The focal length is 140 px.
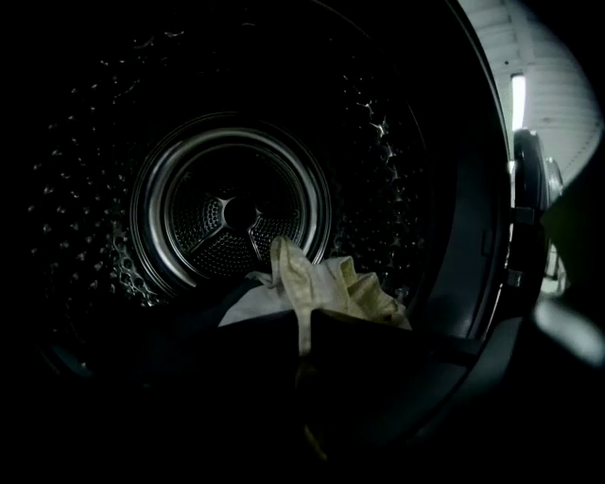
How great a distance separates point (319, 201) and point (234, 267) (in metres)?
0.339

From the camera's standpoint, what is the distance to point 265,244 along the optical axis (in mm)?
435

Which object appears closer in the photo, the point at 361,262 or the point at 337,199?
the point at 361,262

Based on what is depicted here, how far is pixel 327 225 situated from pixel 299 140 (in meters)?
0.293

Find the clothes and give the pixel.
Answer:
[327,284]

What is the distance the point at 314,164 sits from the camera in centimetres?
43.4

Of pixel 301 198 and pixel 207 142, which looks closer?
pixel 207 142

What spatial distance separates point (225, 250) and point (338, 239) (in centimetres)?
34.8

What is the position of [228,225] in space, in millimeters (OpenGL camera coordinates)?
(-213, 43, -375)

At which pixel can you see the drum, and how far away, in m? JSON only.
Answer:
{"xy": [232, 212], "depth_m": 0.375}

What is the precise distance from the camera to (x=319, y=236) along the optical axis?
1.570 feet

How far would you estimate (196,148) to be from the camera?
0.956ft

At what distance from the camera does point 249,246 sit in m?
0.413

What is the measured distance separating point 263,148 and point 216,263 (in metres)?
0.369

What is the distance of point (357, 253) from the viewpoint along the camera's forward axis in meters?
0.377

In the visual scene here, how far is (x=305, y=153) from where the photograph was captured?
419 mm

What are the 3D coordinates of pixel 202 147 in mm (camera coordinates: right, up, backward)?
(-275, 253, -300)

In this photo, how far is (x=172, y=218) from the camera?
0.302 m
